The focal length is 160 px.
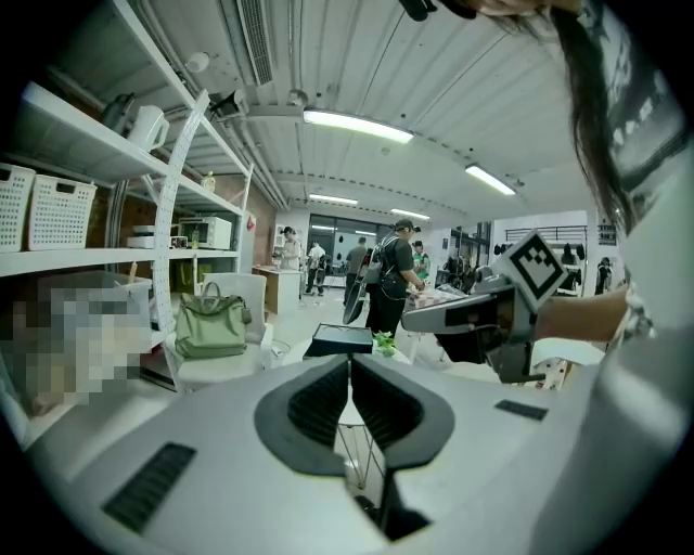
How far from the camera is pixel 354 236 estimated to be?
4475mm

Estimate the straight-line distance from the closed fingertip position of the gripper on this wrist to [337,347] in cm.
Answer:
55.5

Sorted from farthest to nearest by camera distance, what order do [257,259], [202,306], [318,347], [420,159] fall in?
[257,259] → [420,159] → [202,306] → [318,347]

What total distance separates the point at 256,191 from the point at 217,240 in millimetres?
2662

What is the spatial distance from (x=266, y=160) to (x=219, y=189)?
140.6cm

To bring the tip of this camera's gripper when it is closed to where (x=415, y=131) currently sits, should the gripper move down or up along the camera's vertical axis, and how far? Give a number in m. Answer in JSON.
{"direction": "up", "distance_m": 1.999}

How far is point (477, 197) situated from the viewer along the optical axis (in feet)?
10.01

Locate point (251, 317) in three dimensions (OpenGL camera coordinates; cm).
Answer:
(-64.3, -28.2, -97.0)

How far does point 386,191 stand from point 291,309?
137.43 inches

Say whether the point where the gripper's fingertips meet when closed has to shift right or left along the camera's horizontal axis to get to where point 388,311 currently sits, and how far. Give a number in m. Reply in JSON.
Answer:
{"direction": "right", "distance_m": 0.380}

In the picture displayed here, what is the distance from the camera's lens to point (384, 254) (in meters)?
1.49

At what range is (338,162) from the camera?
2.75 metres

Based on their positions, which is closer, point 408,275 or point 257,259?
point 408,275

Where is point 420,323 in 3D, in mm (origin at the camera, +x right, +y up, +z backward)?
(81, -55, -170)

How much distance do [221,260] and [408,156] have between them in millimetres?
3083

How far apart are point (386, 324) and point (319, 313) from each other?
1638mm

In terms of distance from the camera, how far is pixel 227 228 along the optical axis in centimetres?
124.7

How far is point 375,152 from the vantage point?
2.34 metres

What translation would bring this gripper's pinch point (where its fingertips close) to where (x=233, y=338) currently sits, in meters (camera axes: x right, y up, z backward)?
(-0.680, -0.325, -0.698)

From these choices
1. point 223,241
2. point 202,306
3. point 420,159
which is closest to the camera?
point 202,306

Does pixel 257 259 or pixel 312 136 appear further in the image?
pixel 257 259

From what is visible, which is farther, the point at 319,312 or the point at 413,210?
the point at 413,210

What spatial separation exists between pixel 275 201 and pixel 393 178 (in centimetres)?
302.6

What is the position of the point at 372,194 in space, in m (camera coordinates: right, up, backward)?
(0.592, 1.961, -3.736)

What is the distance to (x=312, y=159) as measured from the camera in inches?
106.60

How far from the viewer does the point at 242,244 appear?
164.1 cm

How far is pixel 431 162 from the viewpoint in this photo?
229.9cm
